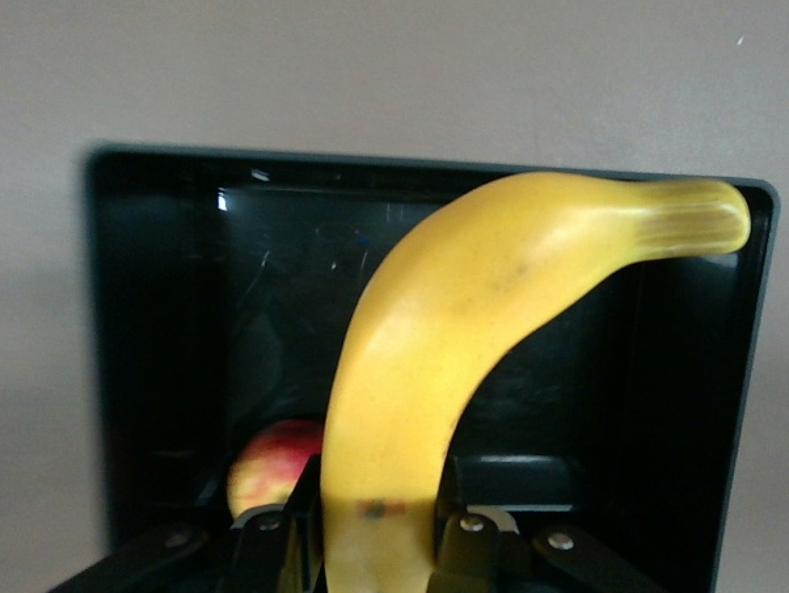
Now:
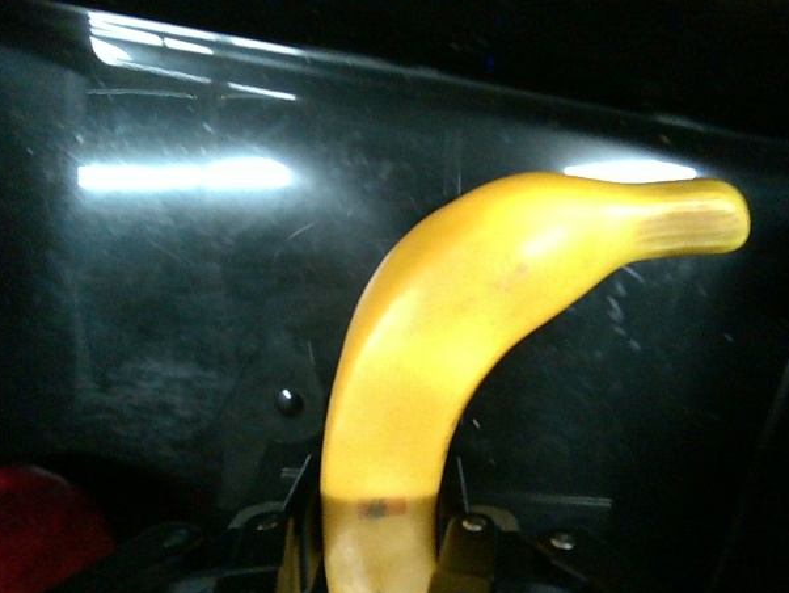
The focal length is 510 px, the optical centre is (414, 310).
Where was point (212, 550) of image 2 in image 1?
on the gripper
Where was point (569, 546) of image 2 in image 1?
on the gripper
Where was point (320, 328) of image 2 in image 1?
hidden
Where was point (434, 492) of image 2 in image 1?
moved
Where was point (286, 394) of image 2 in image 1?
hidden
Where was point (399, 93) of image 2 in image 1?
hidden
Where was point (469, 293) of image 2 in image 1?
moved
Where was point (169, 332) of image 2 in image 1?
hidden
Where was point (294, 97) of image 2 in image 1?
hidden
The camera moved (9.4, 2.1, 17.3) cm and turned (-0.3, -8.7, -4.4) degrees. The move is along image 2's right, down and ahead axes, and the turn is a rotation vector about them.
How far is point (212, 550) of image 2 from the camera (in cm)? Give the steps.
Same point in image 1: it moves with the camera, so can't triangulate
Estimated depth ≈ 11.3 cm
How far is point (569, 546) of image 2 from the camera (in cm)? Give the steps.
Same point in image 1: it moves with the camera, so can't triangulate
Estimated depth ≈ 10.7 cm
